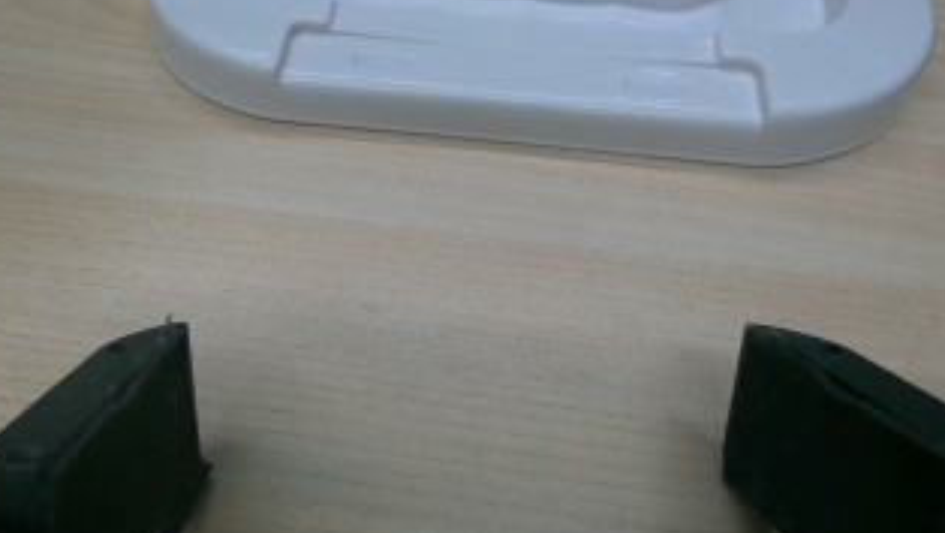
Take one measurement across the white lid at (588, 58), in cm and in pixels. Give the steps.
Real size ~ 15.1 cm
Edge pixels: (164, 58), (928, 58)
Size in pixels = 928 - 164 = 764 px
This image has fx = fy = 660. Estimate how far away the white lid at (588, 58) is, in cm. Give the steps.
Depth = focal length * real size / size in pixels = 660 * 15.1 / 764 = 13.0 cm
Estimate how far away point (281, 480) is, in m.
0.099
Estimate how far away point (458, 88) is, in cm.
12.5
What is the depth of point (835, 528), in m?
0.070
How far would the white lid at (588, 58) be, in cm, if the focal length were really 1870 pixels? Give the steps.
Depth = focal length * real size / size in pixels = 1870 * 15.1 / 764 = 37.0 cm
